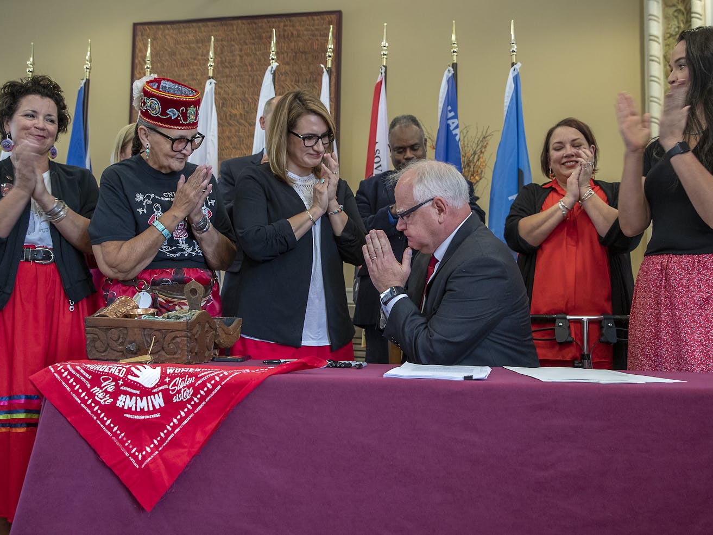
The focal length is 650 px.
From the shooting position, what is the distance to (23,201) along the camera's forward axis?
7.35ft

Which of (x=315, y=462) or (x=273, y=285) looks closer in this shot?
(x=315, y=462)

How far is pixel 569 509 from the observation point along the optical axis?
1.35 meters

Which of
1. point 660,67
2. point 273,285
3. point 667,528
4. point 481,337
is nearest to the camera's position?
point 667,528

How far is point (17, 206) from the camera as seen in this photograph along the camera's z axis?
2234mm

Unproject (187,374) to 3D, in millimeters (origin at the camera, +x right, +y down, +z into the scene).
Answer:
(-413, 261, 1591)

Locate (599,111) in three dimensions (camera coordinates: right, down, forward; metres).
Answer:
(1.92, -1.23, 5.16)

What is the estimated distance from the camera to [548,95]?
5.24 meters

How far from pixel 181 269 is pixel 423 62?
376 centimetres

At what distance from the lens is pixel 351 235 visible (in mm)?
2623

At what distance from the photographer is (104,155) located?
594 centimetres

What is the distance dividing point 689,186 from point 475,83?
358 centimetres

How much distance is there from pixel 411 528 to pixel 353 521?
13 centimetres

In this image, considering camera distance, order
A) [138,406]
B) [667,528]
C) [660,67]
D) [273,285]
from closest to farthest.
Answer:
[667,528] < [138,406] < [273,285] < [660,67]

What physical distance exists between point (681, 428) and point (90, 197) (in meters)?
2.16

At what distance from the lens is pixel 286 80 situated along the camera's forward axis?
18.3 feet

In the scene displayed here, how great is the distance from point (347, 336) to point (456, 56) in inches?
120

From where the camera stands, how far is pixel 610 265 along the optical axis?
2840mm

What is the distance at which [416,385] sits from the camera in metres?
1.46

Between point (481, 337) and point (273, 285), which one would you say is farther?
point (273, 285)

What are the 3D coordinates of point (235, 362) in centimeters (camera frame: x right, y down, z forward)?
(-34, 27, 184)

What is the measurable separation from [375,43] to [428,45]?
445 mm

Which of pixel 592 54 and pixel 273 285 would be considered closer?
pixel 273 285
